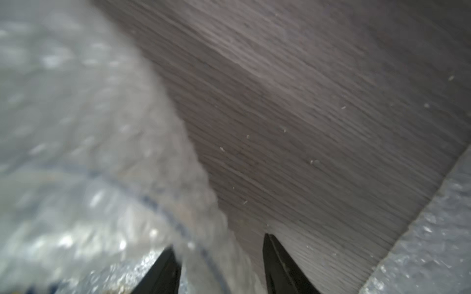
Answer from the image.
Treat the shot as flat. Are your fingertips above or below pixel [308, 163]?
Below.

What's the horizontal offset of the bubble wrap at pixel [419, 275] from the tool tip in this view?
Right 11.7cm.

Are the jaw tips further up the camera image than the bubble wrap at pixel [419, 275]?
Yes.

